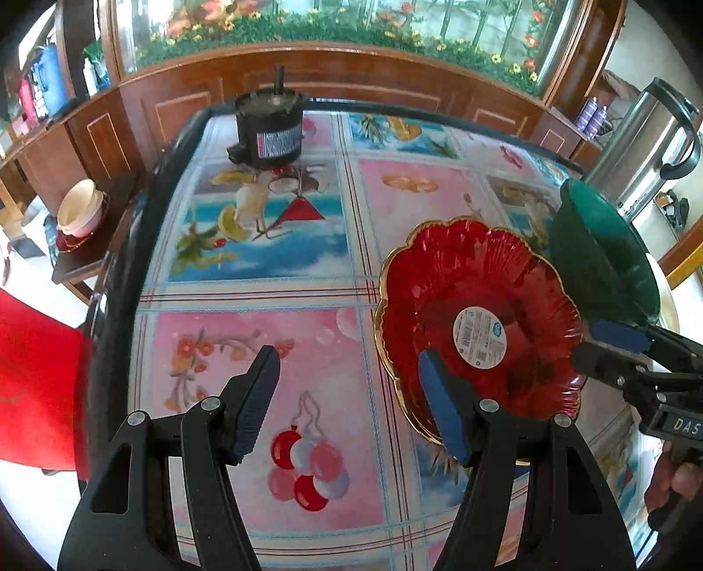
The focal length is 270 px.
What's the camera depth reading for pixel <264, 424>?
Roughly 12.1 cm.
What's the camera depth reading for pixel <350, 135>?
Roughly 25.6 cm.
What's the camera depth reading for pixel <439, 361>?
Roughly 10.0 cm.
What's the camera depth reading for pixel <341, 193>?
Roughly 20.8 cm.
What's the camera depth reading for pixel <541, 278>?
Roughly 16.9 cm.
